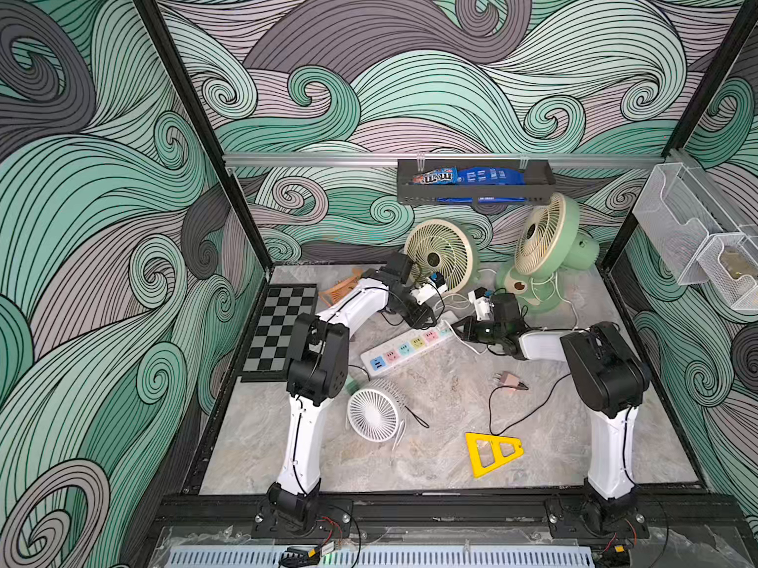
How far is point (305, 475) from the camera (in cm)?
63.2
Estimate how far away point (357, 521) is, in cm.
75.5
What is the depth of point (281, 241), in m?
1.21
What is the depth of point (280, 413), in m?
0.90
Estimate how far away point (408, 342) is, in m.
1.00
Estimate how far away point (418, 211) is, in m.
1.13
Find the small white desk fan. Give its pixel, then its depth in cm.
(375, 410), 79.8 cm
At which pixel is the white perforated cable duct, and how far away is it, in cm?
(258, 558), 70.9 cm
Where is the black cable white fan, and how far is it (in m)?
(376, 408), 0.796 m
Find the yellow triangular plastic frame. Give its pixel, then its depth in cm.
(478, 469), 80.7 cm
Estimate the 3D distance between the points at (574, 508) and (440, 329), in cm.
51.1
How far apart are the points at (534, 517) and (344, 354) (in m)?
0.55
